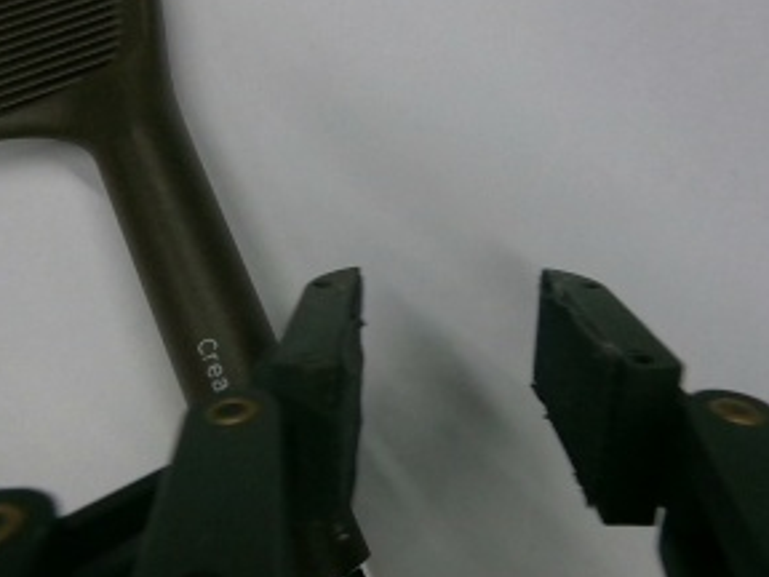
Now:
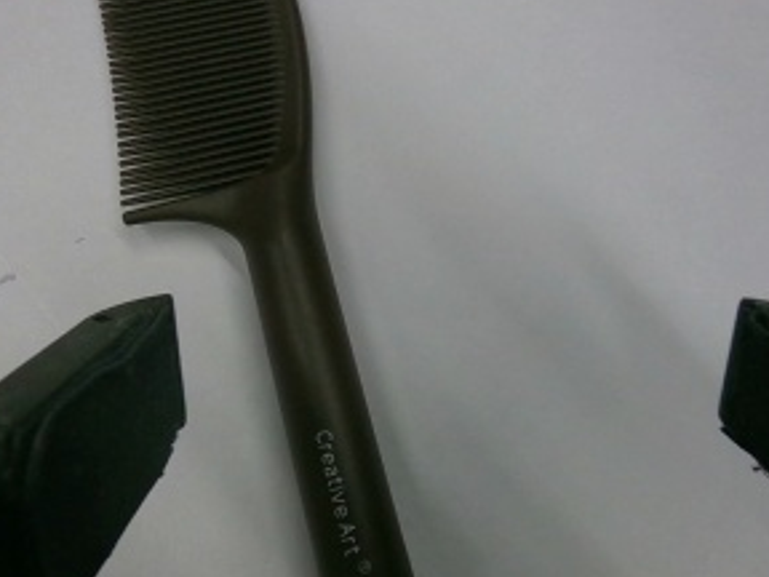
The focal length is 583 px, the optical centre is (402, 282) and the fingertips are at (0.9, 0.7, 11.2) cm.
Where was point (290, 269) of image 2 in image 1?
[144, 163]
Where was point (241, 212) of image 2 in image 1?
[82, 115]
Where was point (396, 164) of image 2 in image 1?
[271, 53]
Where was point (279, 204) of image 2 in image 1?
[125, 95]
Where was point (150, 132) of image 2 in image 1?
out of view
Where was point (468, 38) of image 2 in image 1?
out of view
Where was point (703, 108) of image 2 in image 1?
out of view
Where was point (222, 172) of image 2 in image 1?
[54, 78]
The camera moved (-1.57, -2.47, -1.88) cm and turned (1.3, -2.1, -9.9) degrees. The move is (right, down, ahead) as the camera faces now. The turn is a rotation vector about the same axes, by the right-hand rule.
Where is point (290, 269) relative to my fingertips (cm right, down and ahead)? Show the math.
Same point in image 1: (144, 163)
Lens distortion: small
Without the rotation = (144, 163) rotated by (-1.3, 2.1, 9.9) degrees = (193, 138)
Shift in y = 138 - 269 = -131 px
Pixels from centre = 138 - 282 = -144 px
Depth = (focal length × move down - pixels from centre × move ahead) / shift = (583 × (-2.47) - (-144) × (-1.88)) / (-131) = (-1440.01 - 270.72) / (-131) = -1710.73 / (-131) = 13.1 cm
Right of the camera = (x - centre x) × depth / focal length = (290 - 402) × 13.1 / 583 = -2.5 cm
Down from the camera = (y - centre y) × depth / focal length = (269 - 282) × 13.1 / 583 = -0.3 cm
Offset = (right, down, depth) - fingertips = (-2.5, -0.3, 13.1) - (0.9, 0.7, 11.2) = (-3.4, -1.0, 1.9) cm
Between the fingers? no
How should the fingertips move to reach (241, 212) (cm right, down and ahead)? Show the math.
Same point in image 1: (82, 115)
Lens distortion: small
Without the rotation = (82, 115) rotated by (-1.3, 2.1, 9.9) degrees = (143, 83)
Shift in y = 83 - 212 = -129 px
Pixels from centre = 83 - 282 = -199 px
Depth = (focal length × move down - pixels from centre × move ahead) / shift = (583 × (-2.47) - (-199) × (-1.88)) / (-129) = (-1440.01 - 374.12) / (-129) = -1814.13 / (-129) = 14.1 cm
Right of the camera = (x - centre x) × depth / focal length = (241 - 402) × 14.1 / 583 = -3.9 cm
Down from the camera = (y - centre y) × depth / focal length = (212 - 282) × 14.1 / 583 = -1.7 cm
Offset = (right, down, depth) - fingertips = (-3.9, -1.7, 14.1) - (0.9, 0.7, 11.2) = (-4.8, -2.4, 2.9) cm
Between the fingers? no
